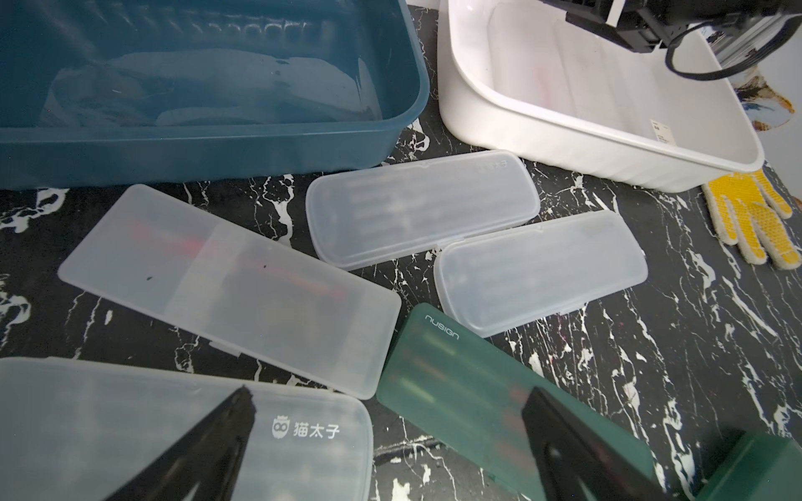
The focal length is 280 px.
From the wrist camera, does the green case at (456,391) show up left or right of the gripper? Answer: right
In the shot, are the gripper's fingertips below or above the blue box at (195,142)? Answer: below
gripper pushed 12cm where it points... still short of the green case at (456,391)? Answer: no
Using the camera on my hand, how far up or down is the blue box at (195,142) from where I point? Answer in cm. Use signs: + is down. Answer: -6.3
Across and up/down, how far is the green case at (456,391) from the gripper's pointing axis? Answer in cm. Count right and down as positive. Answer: (+4.3, +8.0)
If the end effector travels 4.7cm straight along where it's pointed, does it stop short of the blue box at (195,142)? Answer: yes
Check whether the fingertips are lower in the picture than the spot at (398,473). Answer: no
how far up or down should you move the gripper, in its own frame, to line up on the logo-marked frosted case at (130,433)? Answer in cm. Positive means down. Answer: +7.2
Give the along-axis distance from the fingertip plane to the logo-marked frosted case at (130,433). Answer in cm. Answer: 3.3
